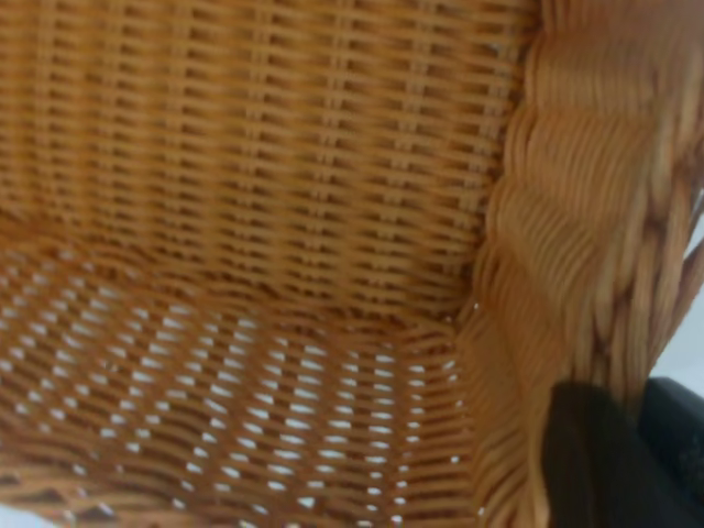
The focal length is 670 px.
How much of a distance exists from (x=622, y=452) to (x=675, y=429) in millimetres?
19

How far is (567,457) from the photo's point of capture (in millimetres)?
100

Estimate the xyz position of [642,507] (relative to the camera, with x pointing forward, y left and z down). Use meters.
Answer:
(0.086, -0.038, 0.030)

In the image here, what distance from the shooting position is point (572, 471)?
9.5 centimetres

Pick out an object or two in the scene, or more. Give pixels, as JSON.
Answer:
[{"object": "wicker wall", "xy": [275, 166]}]

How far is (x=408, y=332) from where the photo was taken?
0.693ft

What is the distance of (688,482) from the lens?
0.359ft

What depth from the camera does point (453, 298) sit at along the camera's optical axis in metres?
0.207

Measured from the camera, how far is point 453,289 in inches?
8.13

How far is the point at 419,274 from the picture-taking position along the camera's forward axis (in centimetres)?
20.6

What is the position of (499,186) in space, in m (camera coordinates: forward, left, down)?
(0.189, -0.043, -0.023)

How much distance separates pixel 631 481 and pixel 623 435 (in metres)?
0.012

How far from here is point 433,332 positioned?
8.28 inches
